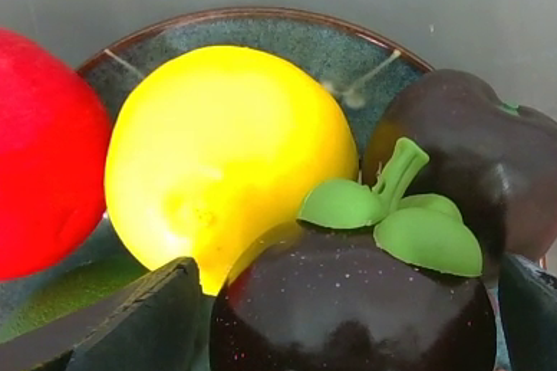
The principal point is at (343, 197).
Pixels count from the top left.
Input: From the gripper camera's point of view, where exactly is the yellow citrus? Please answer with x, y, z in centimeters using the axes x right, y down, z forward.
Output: (-3.0, -1.7, 14.6)
